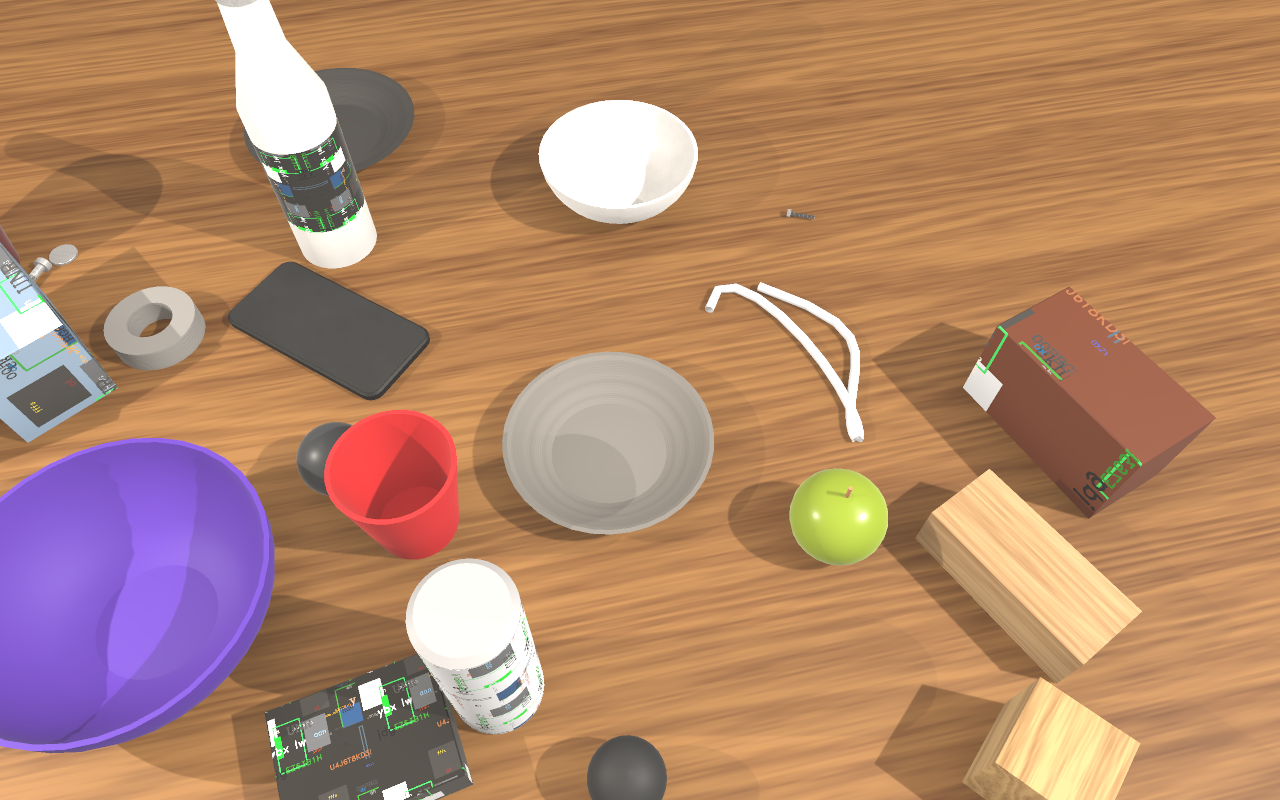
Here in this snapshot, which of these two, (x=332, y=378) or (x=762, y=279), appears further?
(x=762, y=279)

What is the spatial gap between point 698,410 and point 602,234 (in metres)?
0.20

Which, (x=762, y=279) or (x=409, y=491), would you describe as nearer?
(x=409, y=491)

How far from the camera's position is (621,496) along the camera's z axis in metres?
0.58

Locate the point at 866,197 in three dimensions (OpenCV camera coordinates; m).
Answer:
(0.190, -0.170, 0.740)

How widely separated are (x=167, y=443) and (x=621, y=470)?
10.94 inches

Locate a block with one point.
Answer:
(1026,575)

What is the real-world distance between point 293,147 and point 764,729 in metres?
0.48

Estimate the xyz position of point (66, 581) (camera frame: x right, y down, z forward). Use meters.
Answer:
(-0.348, 0.110, 0.535)

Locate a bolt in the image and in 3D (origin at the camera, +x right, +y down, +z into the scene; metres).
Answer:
(40,267), at (-0.465, -0.103, 0.683)

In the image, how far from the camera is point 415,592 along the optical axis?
0.41 meters

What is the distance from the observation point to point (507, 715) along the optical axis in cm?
47.2

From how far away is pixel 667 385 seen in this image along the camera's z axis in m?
0.61

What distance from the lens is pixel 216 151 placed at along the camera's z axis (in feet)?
2.52

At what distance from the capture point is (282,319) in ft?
2.15

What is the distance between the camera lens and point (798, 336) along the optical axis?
2.142 feet

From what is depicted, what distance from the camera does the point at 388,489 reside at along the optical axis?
0.57m

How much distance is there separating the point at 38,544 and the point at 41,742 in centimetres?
12.8

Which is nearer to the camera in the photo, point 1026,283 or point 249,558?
point 249,558
